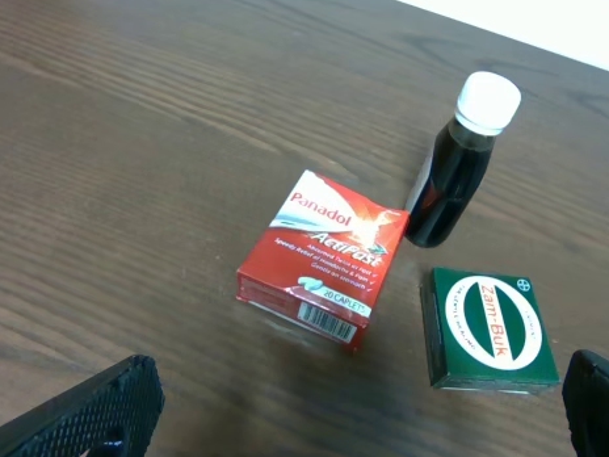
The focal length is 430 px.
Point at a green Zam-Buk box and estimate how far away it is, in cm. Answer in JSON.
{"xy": [487, 344], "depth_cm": 22.2}
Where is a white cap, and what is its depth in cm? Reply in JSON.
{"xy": [490, 95], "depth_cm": 22.0}
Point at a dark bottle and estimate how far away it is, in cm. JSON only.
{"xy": [452, 171], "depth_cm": 24.3}
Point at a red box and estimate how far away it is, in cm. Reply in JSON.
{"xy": [313, 271], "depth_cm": 22.3}
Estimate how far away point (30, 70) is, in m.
0.318
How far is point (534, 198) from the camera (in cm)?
34.7
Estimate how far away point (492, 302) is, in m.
0.240
